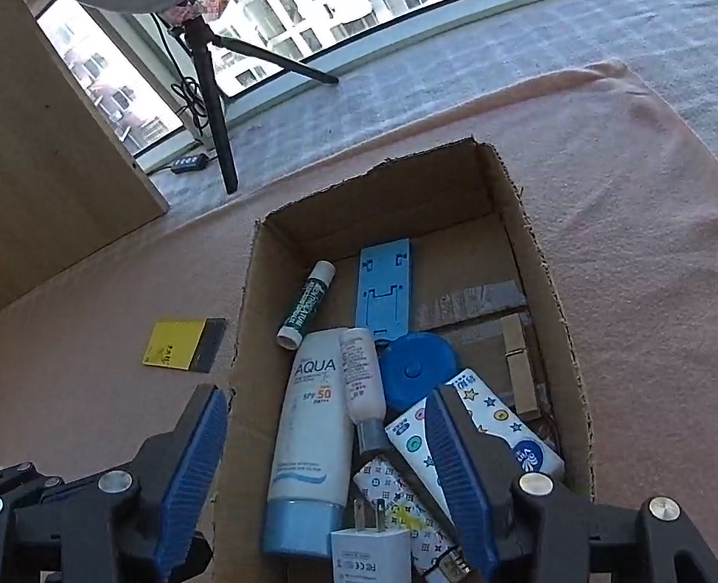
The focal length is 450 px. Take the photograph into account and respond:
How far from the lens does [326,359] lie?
27.2 cm

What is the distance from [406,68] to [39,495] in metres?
0.520

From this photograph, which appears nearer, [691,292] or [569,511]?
[569,511]

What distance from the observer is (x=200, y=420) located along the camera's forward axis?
0.320ft

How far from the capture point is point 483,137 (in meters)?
0.357

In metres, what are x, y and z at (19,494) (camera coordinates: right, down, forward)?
(-0.133, 0.084, 0.131)

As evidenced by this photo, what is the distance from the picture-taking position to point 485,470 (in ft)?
0.284

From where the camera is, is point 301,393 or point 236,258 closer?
point 301,393

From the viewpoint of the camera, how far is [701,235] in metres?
0.225

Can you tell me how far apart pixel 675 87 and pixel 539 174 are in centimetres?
17.0

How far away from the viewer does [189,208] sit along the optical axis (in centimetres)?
51.7

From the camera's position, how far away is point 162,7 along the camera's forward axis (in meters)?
0.359

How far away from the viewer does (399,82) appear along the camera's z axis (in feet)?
1.549

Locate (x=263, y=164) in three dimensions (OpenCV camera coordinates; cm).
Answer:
(-10.7, -14.3, 49.3)

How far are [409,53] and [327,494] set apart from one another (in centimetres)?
49.2

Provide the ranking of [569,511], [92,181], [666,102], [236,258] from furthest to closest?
1. [92,181]
2. [236,258]
3. [666,102]
4. [569,511]

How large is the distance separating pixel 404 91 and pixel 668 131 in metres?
0.279

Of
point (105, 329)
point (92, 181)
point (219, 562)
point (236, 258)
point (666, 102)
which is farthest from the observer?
point (92, 181)

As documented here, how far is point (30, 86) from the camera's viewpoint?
0.403m

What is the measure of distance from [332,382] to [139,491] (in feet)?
0.620

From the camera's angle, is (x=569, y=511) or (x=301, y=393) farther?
(x=301, y=393)

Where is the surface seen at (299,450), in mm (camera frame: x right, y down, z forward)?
(-31, 86, 234)

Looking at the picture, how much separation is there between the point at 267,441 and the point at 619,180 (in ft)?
0.945
